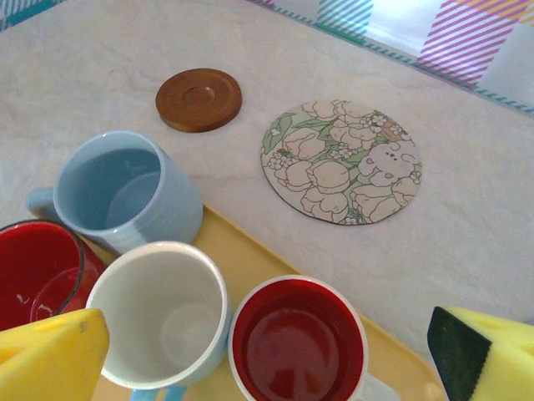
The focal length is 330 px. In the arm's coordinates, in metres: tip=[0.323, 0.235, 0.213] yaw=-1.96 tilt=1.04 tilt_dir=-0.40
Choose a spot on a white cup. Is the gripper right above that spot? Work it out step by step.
White cup: pixel (157, 311)
Going straight down, the gripper lands at: (263, 383)
Offset right in the image: about -0.085 m
Offset up in the image: about 0.050 m
Image right, in the arm's axes = (cos(yaw), sin(yaw)) = (cos(-1.96), sin(-1.96)) = (-0.379, -0.925)
Image up, in the arm's axes = (-sin(yaw), cos(yaw)) = (0.925, -0.379)
Move = offset right * image right + offset up * image up = -0.085 * (-0.379, -0.925) + 0.050 * (0.925, -0.379) = (0.078, 0.060) m
Target = tip + move = (0.323, 0.235) + (0.078, 0.060) = (0.401, 0.295) m
Length of the move = sqrt(0.078^2 + 0.060^2) = 0.098 m
Lined up (within 0.02 m)? 0.098 >= 0.02, so no
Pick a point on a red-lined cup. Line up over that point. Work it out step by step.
Red-lined cup: pixel (296, 339)
Going straight down, the gripper lands at: (263, 383)
Offset right in the image: about 0.027 m
Offset up in the image: about 0.032 m
Image right, in the arm's axes = (cos(yaw), sin(yaw)) = (cos(-1.96), sin(-1.96)) = (-0.379, -0.925)
Image up, in the arm's axes = (-sin(yaw), cos(yaw)) = (0.925, -0.379)
Move = offset right * image right + offset up * image up = 0.027 * (-0.379, -0.925) + 0.032 * (0.925, -0.379) = (0.019, -0.037) m
Target = tip + move = (0.323, 0.235) + (0.019, -0.037) = (0.342, 0.198) m
Length of the move = sqrt(0.019^2 + (-0.037)^2) = 0.042 m
Already lined up (within 0.02 m)? 0.042 >= 0.02, so no
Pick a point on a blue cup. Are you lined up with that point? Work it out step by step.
Blue cup: pixel (121, 188)
Going straight down, the gripper lands at: (263, 383)
Offset right in the image: about -0.144 m
Offset up in the image: about 0.173 m
Image right, in the arm's axes = (cos(yaw), sin(yaw)) = (cos(-1.96), sin(-1.96)) = (-0.379, -0.925)
Image up, in the arm's axes = (-sin(yaw), cos(yaw)) = (0.925, -0.379)
Move = offset right * image right + offset up * image up = -0.144 * (-0.379, -0.925) + 0.173 * (0.925, -0.379) = (0.215, 0.068) m
Target = tip + move = (0.323, 0.235) + (0.215, 0.068) = (0.538, 0.303) m
Length of the move = sqrt(0.215^2 + 0.068^2) = 0.225 m
Lined up (within 0.02 m)? 0.225 >= 0.02, so no
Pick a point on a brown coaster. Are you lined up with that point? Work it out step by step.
Brown coaster: pixel (198, 99)
Going straight down, the gripper lands at: (263, 383)
Offset right in the image: about -0.082 m
Offset up in the image: about 0.320 m
Image right, in the arm's axes = (cos(yaw), sin(yaw)) = (cos(-1.96), sin(-1.96)) = (-0.379, -0.925)
Image up, in the arm's axes = (-sin(yaw), cos(yaw)) = (0.925, -0.379)
Move = offset right * image right + offset up * image up = -0.082 * (-0.379, -0.925) + 0.320 * (0.925, -0.379) = (0.327, -0.045) m
Target = tip + move = (0.323, 0.235) + (0.327, -0.045) = (0.650, 0.190) m
Length of the move = sqrt(0.327^2 + (-0.045)^2) = 0.330 m
Lined up (within 0.02 m)? 0.330 >= 0.02, so no
